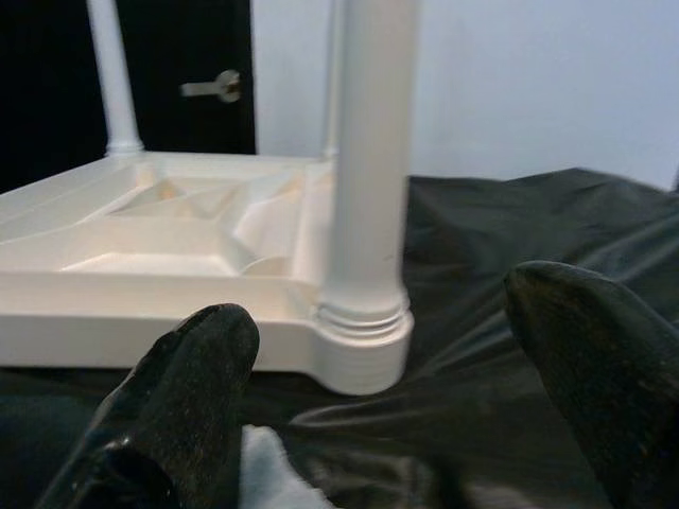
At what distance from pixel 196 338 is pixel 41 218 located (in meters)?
0.418

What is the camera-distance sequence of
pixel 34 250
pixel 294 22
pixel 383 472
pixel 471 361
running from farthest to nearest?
pixel 294 22, pixel 34 250, pixel 471 361, pixel 383 472

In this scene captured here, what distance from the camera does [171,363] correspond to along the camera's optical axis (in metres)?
0.070

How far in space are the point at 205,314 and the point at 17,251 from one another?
32.7 cm

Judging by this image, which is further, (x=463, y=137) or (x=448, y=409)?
(x=463, y=137)

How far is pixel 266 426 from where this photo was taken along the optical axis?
199 mm

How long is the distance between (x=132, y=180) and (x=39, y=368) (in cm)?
37.8

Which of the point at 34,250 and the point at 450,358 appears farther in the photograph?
the point at 34,250

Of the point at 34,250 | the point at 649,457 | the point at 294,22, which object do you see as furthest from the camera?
the point at 294,22

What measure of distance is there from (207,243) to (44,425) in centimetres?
21.7

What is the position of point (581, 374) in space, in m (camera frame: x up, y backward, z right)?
(-0.021, -0.074, 0.041)

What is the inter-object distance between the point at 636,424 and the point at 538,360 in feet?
0.088

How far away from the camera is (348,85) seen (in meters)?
0.192

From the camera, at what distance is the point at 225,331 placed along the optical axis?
0.286ft

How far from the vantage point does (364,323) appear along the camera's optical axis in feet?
0.708

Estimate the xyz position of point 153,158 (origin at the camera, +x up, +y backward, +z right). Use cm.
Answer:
(13.6, -63.7, -27.7)

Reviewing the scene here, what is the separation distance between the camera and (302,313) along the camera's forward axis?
26.4 cm

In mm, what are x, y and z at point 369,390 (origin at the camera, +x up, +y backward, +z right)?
(-73, -226, 15)

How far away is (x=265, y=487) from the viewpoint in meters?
0.167

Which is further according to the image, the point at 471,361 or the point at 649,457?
the point at 471,361

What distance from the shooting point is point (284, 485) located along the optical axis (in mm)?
168

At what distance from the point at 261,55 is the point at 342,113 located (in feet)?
2.199

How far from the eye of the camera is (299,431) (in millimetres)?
196
